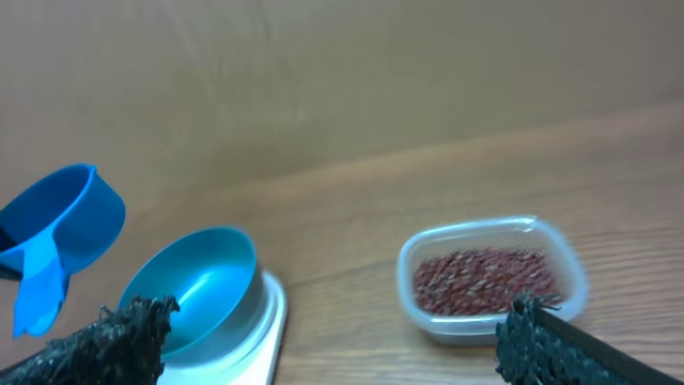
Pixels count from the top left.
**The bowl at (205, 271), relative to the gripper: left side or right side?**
left

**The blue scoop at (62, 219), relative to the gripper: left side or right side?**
left

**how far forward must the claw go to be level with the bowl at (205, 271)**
11.8 in

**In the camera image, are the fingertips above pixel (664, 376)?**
yes

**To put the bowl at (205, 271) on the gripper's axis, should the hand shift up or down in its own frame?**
down

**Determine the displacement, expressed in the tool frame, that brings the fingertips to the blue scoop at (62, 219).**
8.2 in left; 2.2 in down; 5.9 in forward

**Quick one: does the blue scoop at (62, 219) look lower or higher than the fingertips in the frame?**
higher

